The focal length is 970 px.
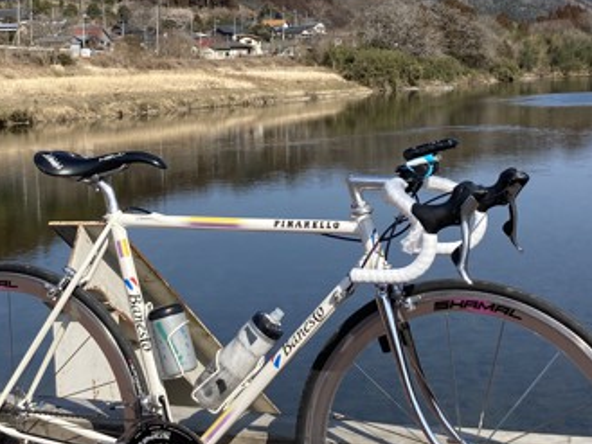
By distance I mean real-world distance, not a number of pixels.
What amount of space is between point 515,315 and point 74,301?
3.70ft

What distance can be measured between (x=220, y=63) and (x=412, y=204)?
70.2 metres

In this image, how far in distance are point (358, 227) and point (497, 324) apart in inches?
16.7

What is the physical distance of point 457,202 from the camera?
2.22 m

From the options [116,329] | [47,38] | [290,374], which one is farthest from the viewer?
[47,38]

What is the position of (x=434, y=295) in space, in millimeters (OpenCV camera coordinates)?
(314, 165, 2249)

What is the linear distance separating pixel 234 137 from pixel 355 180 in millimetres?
28473

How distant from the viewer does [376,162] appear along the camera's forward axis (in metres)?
22.8

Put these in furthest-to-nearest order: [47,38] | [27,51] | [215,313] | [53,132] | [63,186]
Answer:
[47,38] > [27,51] > [53,132] > [63,186] > [215,313]

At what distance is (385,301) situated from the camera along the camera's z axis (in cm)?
227

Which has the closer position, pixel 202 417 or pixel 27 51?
pixel 202 417

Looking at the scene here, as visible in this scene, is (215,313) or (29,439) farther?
(215,313)

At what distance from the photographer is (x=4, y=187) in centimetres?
1876

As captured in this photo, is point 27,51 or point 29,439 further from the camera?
point 27,51

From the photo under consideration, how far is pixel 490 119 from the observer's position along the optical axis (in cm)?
3957

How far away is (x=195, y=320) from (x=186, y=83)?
160 feet

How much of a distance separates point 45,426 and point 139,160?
0.77 m

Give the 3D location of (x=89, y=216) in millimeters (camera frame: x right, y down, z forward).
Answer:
(-3384, -95, 15663)

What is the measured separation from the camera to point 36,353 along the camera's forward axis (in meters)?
2.62

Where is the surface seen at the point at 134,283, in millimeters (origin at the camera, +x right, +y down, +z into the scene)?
(-421, 157, 2508)

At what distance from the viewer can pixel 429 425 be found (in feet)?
7.80

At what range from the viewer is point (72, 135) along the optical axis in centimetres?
3051

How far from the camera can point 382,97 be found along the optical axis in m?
64.0
